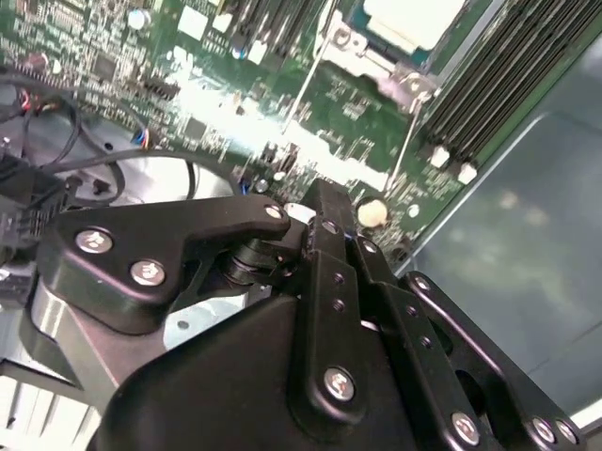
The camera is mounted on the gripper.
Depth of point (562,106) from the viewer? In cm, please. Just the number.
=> 19.4
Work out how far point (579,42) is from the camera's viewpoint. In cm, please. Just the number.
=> 19.2
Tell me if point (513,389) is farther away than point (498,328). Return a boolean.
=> False
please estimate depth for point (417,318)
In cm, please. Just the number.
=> 9.5
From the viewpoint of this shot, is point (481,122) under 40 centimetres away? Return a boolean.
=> True
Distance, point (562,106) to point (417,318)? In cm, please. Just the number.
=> 17.0
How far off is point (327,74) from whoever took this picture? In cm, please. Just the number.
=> 20.7
